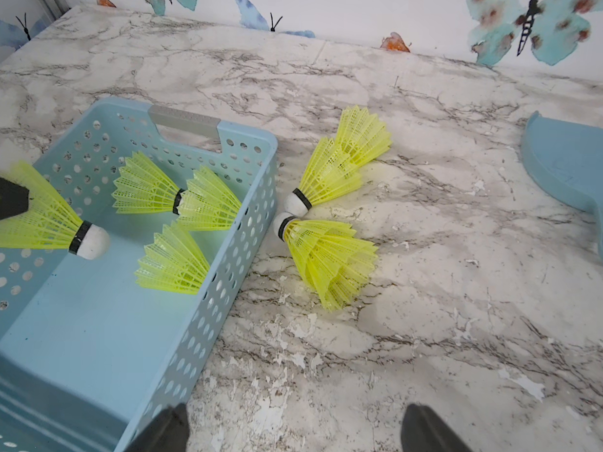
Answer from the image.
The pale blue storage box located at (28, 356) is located 0.31 meters from the end effector's fingertips.
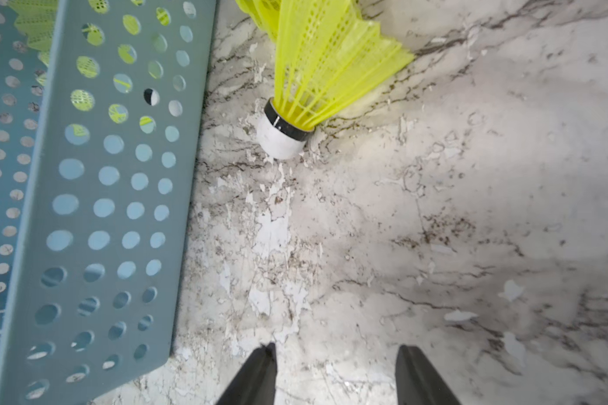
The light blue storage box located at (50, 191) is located 0.13 meters from the end effector's fingertips.
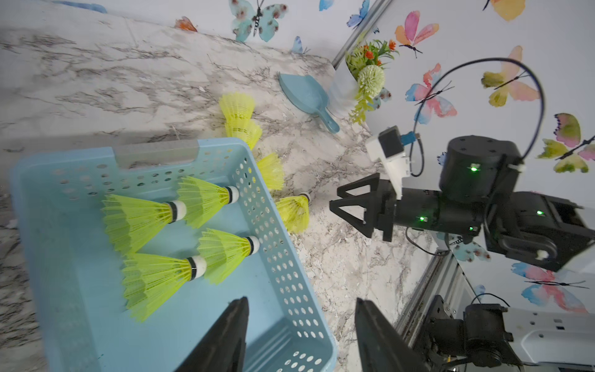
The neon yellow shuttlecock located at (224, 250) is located 0.20 meters from the end effector's fingertips.
